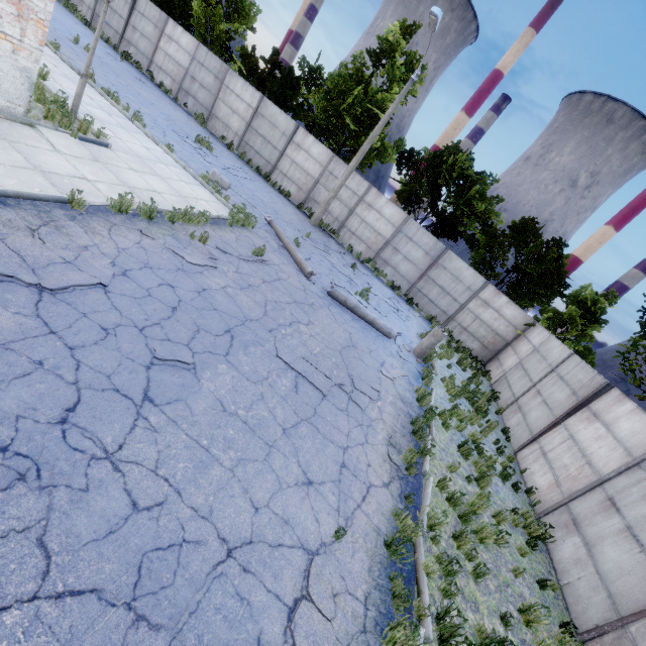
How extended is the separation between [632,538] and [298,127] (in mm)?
22171

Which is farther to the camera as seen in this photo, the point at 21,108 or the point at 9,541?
the point at 21,108

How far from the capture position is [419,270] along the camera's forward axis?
63.4 ft

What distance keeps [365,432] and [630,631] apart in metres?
5.35

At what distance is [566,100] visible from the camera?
72.2 meters

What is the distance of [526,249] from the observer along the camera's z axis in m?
18.7

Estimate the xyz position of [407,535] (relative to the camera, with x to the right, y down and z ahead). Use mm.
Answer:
(1335, 3366, 5117)

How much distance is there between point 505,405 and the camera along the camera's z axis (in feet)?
46.2

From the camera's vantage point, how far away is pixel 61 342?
412 centimetres

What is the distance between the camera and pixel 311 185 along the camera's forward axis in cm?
2014

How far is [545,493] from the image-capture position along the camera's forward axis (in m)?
9.00

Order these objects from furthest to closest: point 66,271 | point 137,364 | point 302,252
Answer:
1. point 302,252
2. point 66,271
3. point 137,364

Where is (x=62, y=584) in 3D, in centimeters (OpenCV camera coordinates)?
(-210, 211, 260)

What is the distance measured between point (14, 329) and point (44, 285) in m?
0.91

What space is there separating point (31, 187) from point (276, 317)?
208 inches

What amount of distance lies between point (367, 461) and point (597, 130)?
9157cm

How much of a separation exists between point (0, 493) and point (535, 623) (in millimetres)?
7663

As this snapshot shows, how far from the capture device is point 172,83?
21.7 m

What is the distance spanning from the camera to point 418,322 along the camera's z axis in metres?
17.2

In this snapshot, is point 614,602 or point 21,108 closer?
point 614,602

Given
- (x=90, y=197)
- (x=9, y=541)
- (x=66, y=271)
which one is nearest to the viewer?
(x=9, y=541)

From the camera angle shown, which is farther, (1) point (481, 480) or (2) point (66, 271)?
(1) point (481, 480)

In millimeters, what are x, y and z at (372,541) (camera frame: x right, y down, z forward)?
(744, 3253, 4809)
